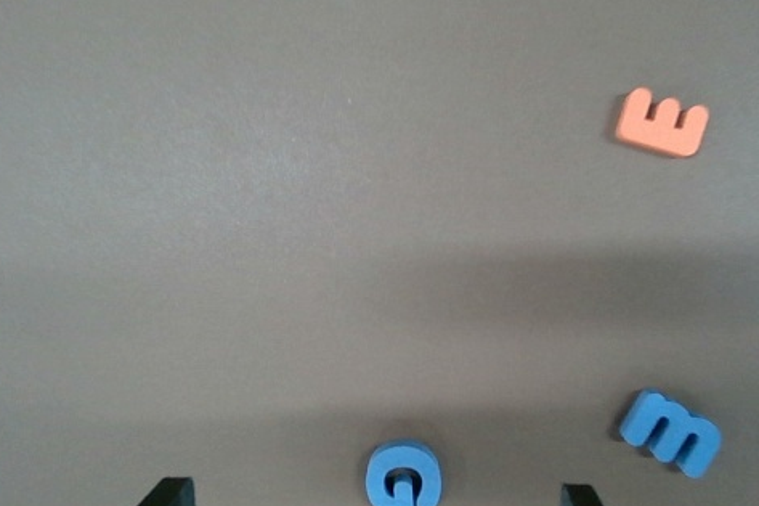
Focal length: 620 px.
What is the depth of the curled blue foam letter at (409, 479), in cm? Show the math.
Physical size ≈ 3.1 cm
Edges: (366, 479), (440, 479)
Size in the image = 440 - 366 = 74 px
Depth = focal length · physical size / size in the image = 620 · 3.1 / 74 = 26.0 cm
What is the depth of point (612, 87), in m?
0.251
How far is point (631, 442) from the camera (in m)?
0.256
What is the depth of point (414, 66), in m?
0.251
